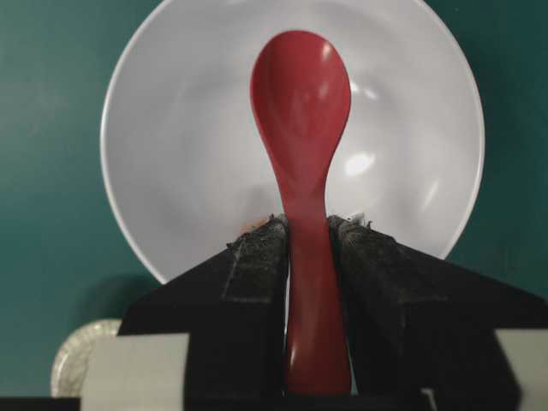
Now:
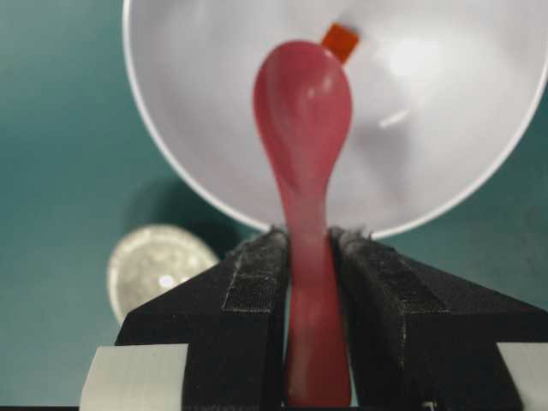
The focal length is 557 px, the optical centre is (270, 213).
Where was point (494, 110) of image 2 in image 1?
[435, 212]
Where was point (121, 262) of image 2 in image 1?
[68, 357]
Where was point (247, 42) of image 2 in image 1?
[214, 148]
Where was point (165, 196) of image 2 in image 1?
[121, 293]
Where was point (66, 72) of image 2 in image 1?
[37, 168]
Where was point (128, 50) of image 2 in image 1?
[104, 139]
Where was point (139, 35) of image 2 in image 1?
[116, 128]
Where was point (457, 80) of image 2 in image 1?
[402, 189]
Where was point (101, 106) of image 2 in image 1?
[67, 201]
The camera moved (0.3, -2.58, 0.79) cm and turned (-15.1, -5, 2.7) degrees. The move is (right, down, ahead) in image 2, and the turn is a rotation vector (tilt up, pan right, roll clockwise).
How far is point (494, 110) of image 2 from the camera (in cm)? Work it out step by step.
Same point in image 1: (435, 212)
Lens distortion: small
With the camera's turn undone = (435, 212) rotated by (15.1, 5, -2.7) degrees = (493, 49)
Parallax in y = 49 - 110 = -61 px
Pixels from centre = 49 - 213 = -164 px
Depth = (focal length × move down - pixels from centre × move ahead) / parallax = (557 × (-2.58) - (-164) × 0.79) / (-61) = (-1437.06 - (-129.56)) / (-61) = -1307.5 / (-61) = 21.4 cm
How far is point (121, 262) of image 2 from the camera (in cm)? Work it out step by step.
Same point in image 1: (68, 357)
Lens distortion: small
With the camera's turn undone = (68, 357) rotated by (15.1, 5, -2.7) degrees = (130, 213)
Parallax in y = 213 - 262 = -49 px
Pixels from centre = 213 - 213 = 0 px
Depth = (focal length × move down - pixels from centre × move ahead) / parallax = (557 × (-2.58) - 0 × 0.79) / (-49) = (-1437.06 - 0) / (-49) = -1437.06 / (-49) = 29.3 cm
